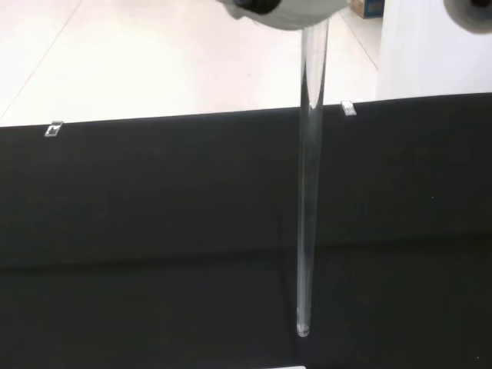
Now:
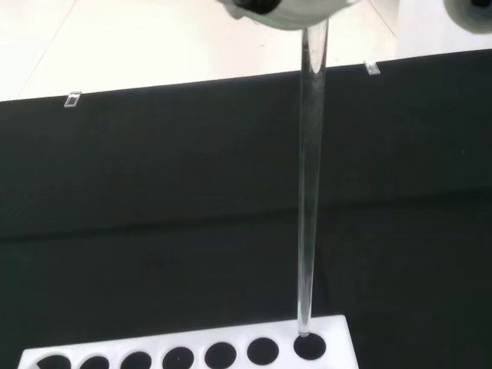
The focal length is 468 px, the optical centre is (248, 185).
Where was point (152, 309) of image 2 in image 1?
[119, 349]
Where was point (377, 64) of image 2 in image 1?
[354, 105]
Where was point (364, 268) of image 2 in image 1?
[333, 311]
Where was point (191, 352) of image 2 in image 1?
out of view
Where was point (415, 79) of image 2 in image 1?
[391, 122]
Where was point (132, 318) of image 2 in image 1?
[98, 358]
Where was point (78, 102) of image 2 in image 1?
[59, 132]
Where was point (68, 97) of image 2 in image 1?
[49, 126]
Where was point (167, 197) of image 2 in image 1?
[142, 232]
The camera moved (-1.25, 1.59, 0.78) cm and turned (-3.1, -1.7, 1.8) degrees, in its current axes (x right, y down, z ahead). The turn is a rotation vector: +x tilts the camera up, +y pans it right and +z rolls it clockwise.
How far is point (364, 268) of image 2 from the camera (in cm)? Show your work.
Same point in image 1: (333, 311)
Lens distortion: small
Without the rotation = (333, 311) rotated by (3.1, 1.7, -1.8) degrees = (350, 282)
Disparity in x = 350 - 364 = -14 px
Pixels from centre = 350 - 248 = 102 px
Depth = (focal length * move right - pixels from centre * move ahead) / disparity = (468 * (-1.25) - 102 * 0.78) / (-14) = (-585 - 79.56) / (-14) = -664.56 / (-14) = 47.5 cm
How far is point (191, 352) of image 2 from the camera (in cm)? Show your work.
Same point in image 1: out of view, so can't triangulate
Depth by eye ~ 32.8 cm
